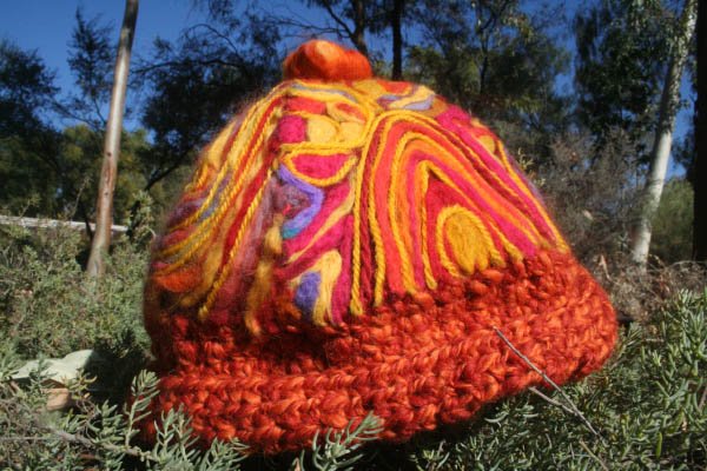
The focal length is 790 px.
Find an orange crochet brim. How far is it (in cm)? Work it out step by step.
Location: (392, 357)
Edge pixels: (156, 406), (612, 314)
Span in the image = √((612 - 156)² + (406 - 314)²) = 465 px
True span ≈ 22.6 cm
Depth = focal length · true span / span in the image = 790 · 22.6 / 465 = 38.4 cm
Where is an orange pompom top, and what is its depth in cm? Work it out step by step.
Location: (326, 62)
Edge pixels: (284, 61), (370, 65)
Span in the image = √((370 - 284)² + (65 - 61)²) = 86 px
True span ≈ 5.2 cm
Depth = focal length · true span / span in the image = 790 · 5.2 / 86 = 47.8 cm
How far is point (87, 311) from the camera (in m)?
0.683
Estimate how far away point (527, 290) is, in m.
0.397
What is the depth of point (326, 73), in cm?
47.4
